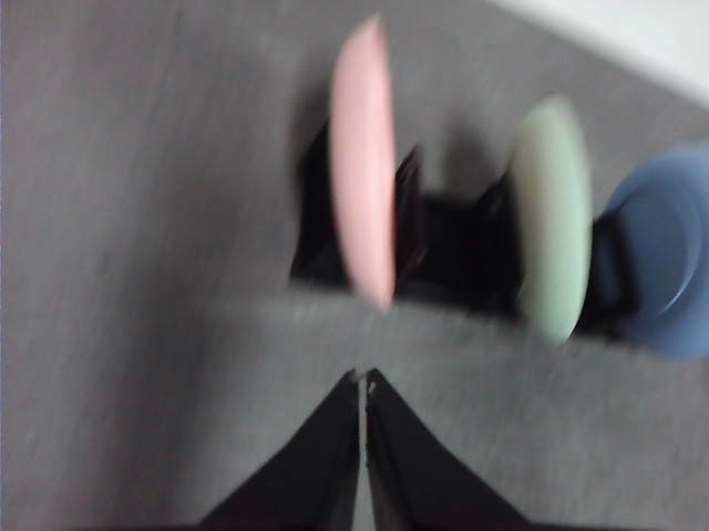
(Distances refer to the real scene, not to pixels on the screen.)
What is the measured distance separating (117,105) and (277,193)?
13.7 centimetres

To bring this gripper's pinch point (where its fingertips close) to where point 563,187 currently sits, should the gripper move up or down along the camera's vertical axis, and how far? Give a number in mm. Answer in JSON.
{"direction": "up", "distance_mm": 82}

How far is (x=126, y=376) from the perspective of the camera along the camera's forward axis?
12.75 inches

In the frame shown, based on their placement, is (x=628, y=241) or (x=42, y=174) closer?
(x=42, y=174)

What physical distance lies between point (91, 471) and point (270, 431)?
10.9 centimetres

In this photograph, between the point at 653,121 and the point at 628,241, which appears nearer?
the point at 628,241

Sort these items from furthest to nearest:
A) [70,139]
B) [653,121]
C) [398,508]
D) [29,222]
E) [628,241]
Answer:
[653,121], [628,241], [70,139], [29,222], [398,508]

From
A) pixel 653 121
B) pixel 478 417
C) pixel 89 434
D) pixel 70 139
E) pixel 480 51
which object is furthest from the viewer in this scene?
pixel 653 121

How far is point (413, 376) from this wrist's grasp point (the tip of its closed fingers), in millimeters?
299

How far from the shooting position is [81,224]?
0.347 meters

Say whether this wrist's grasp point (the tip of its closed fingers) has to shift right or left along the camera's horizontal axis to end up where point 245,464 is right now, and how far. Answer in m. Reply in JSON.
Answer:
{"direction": "left", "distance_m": 0.079}

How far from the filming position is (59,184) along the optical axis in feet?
1.148

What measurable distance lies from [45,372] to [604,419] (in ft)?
1.540

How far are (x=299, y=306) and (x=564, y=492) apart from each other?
0.279 metres

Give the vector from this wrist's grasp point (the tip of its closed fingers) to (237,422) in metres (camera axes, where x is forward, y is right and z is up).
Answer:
(0.220, -0.086, -0.077)

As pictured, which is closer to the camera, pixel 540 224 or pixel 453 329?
pixel 540 224

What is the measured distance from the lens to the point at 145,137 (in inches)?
15.39

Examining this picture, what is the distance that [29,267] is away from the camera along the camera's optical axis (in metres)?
0.323

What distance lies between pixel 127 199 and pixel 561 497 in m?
0.424

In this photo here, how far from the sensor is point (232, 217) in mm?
397

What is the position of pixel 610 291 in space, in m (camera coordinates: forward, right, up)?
(0.488, 0.240, -0.025)

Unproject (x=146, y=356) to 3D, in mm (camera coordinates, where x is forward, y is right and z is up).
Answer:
(333, -143, -60)

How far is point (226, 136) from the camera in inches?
16.64

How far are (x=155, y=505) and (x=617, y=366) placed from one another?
0.448 metres

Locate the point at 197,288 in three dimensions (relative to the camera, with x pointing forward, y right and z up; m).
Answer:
(0.365, -0.120, -0.016)

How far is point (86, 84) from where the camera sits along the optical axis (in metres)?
0.387

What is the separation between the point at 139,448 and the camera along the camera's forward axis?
1.024ft
